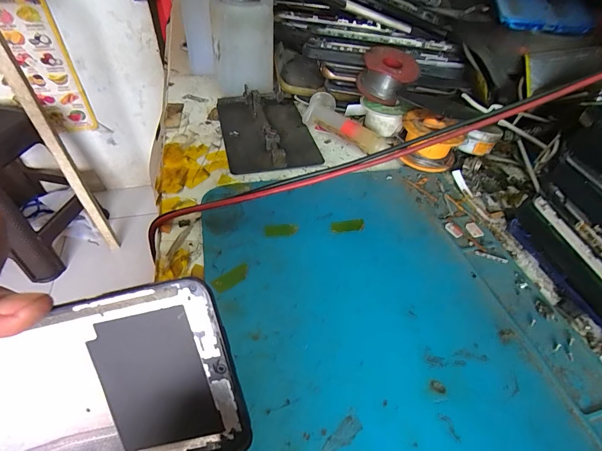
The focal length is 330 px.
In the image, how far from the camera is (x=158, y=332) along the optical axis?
4.72 inches

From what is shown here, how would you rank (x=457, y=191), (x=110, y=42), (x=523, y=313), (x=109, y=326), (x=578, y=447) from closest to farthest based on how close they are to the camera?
(x=109, y=326) → (x=578, y=447) → (x=523, y=313) → (x=457, y=191) → (x=110, y=42)

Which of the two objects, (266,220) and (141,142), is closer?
(266,220)

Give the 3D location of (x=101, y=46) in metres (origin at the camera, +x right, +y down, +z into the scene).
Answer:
(-0.713, -0.641, 1.174)

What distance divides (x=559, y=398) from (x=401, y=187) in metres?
0.160

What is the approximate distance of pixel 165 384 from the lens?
12.4 cm

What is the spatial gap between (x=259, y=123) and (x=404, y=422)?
0.258m

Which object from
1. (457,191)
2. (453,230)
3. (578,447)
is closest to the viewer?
(578,447)

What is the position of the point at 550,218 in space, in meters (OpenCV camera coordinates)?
(0.154, -0.004, 0.202)

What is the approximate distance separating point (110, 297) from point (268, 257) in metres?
0.101

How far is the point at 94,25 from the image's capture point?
112.7 centimetres

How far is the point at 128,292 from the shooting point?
0.116 m

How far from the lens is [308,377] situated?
16.0cm

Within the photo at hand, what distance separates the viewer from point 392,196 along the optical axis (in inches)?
10.00

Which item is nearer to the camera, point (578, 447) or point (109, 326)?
point (109, 326)

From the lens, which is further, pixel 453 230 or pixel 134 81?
pixel 134 81

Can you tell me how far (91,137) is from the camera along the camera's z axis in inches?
54.34

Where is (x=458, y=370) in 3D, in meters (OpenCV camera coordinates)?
(0.080, 0.074, 0.167)

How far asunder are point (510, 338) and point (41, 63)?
1.550 meters

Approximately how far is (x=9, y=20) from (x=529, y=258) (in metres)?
1.526

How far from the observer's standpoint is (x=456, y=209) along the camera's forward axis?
0.818 ft

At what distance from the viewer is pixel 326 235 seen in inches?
8.86

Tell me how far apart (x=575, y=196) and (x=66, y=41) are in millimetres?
1503
